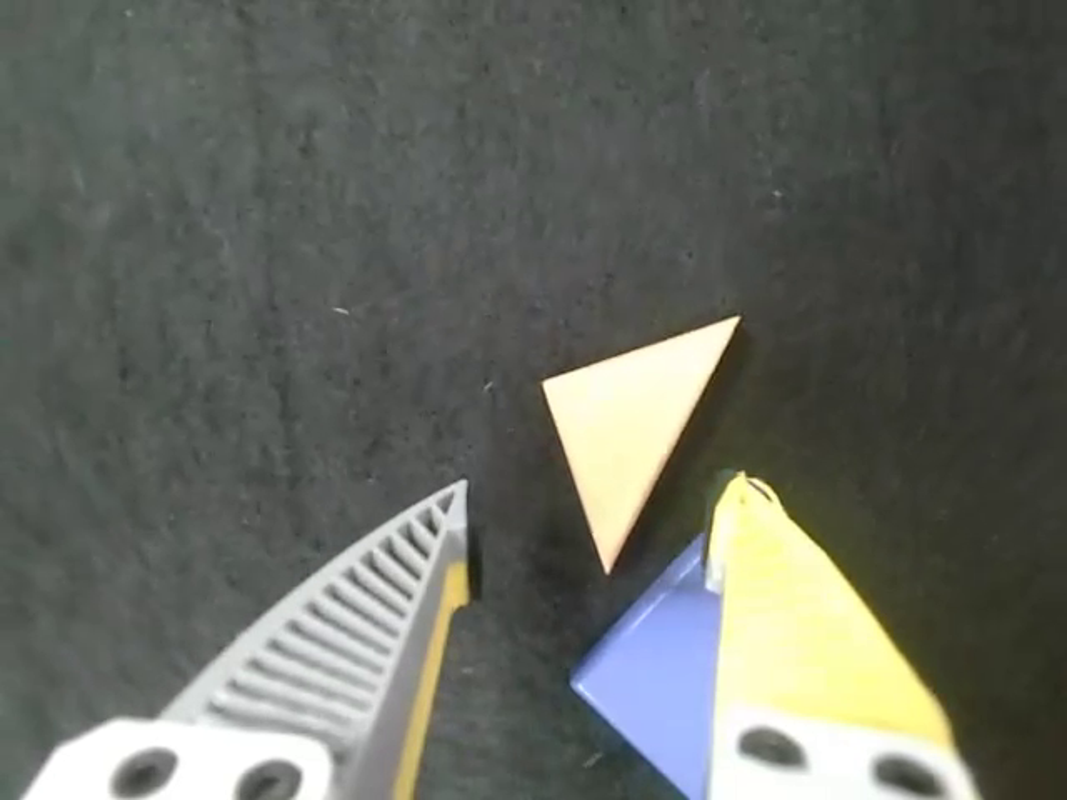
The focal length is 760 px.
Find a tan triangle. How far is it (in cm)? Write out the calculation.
Pixel: (642, 407)
Endpoints: (547, 379), (674, 446)
Apparent size = √((674 − 547)² + (446 − 379)²) = 144 px
Physical size ≈ 2.4 cm
Distance = focal length × physical size / apparent size = 760 × 2.4 / 144 = 12.7 cm
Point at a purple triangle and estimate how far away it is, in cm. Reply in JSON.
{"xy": [656, 680], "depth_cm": 12.4}
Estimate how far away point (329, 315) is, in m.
0.137
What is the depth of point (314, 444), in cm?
13.8
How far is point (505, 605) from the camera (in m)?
0.134
